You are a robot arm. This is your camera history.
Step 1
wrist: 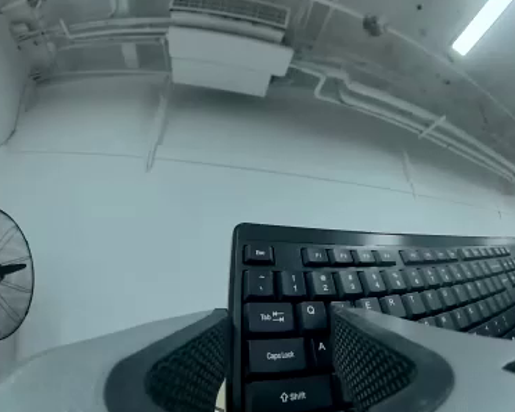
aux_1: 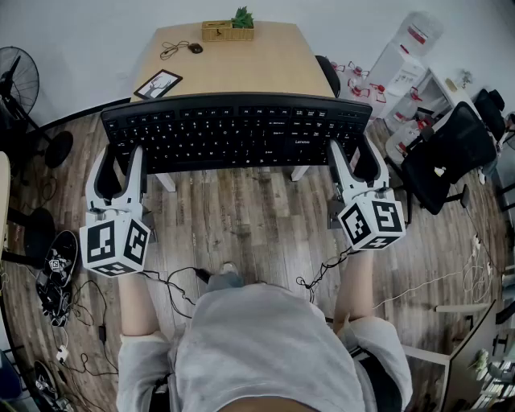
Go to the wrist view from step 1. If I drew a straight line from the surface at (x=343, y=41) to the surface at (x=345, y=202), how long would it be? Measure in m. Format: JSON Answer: {"estimate_m": 1.65}
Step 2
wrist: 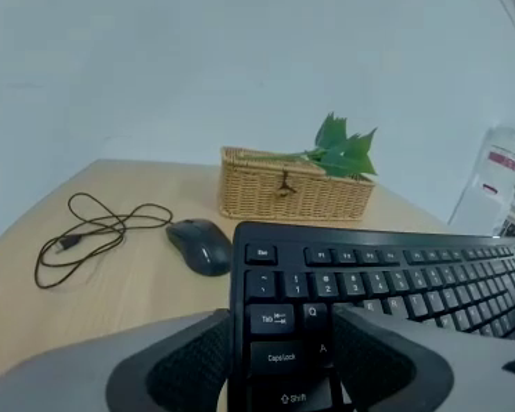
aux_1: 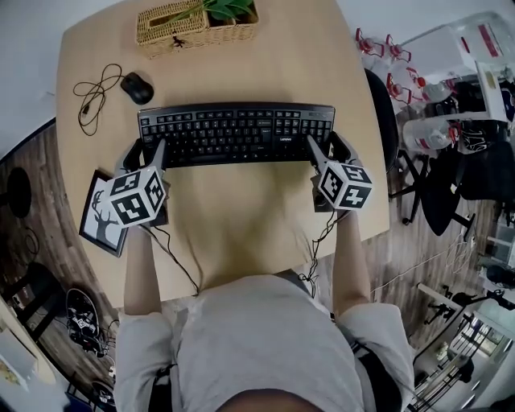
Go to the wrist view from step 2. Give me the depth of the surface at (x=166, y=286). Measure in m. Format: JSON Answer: {"estimate_m": 0.21}
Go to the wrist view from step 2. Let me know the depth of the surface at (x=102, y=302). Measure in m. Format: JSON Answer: {"estimate_m": 0.17}
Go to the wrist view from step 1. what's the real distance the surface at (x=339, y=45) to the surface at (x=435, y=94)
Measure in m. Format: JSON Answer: {"estimate_m": 1.55}
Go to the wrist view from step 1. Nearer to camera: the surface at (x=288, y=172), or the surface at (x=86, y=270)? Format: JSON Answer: {"estimate": "surface at (x=86, y=270)"}
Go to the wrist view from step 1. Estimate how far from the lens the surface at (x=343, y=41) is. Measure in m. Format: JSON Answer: {"estimate_m": 1.68}
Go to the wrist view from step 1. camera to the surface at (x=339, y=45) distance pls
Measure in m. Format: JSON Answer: {"estimate_m": 1.70}
